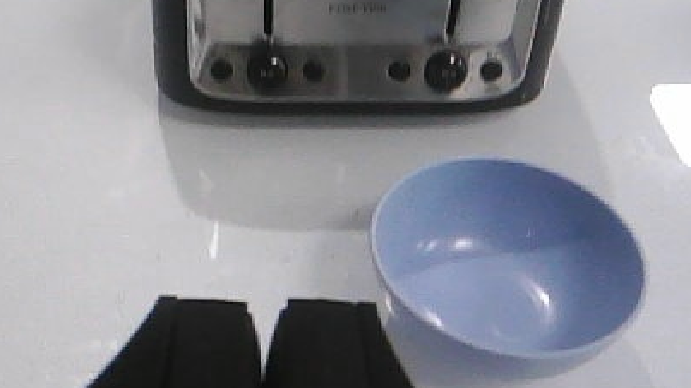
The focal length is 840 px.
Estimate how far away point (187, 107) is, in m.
0.567
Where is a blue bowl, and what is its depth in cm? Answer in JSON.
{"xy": [503, 258], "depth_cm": 47.8}
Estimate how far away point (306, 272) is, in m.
0.480
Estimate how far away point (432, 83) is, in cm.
54.4
